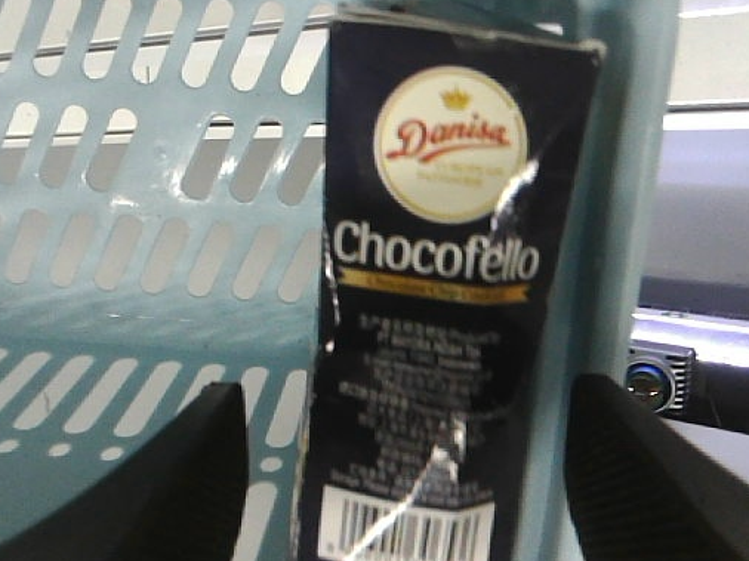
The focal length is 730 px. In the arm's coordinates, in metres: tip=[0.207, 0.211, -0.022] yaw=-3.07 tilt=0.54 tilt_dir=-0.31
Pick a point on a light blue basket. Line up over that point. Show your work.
Light blue basket: pixel (125, 159)
Spot straight below the gripper: (418, 426)
Error right in the image ≈ -0.169 m
Error up in the image ≈ 0.034 m
Image right, in the arm's axes = (cos(yaw), sin(yaw)) = (cos(-3.07), sin(-3.07)) = (-0.997, -0.072)
Image up, in the arm's axes = (-sin(yaw), cos(yaw)) = (0.072, -0.997)
Move = error right × image right + error up × image up = -0.169 × (-0.997, -0.072) + 0.034 × (0.072, -0.997) = (0.171, -0.022) m
New position = tip + move = (0.207, 0.211) + (0.171, -0.022) = (0.378, 0.189) m
Distance to move = √(0.171² + (-0.022)²) = 0.172 m
Lined up already (within 0.02 m)? 0.172 ≥ 0.02, so no
